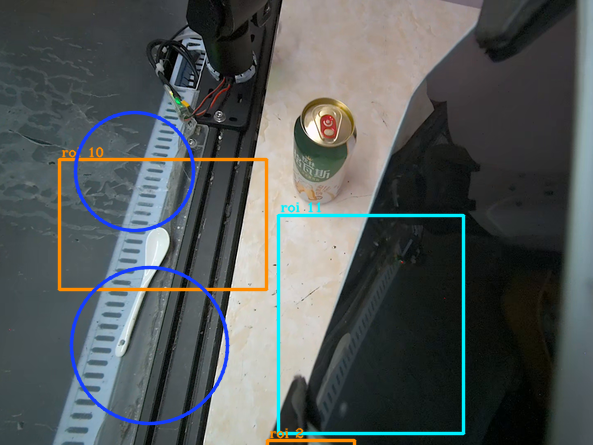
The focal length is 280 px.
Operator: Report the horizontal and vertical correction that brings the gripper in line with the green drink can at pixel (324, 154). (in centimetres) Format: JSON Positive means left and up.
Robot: {"left_cm": 0.8, "up_cm": 3.5}
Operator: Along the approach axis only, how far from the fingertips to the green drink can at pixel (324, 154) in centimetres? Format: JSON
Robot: {"value_cm": 21.7}
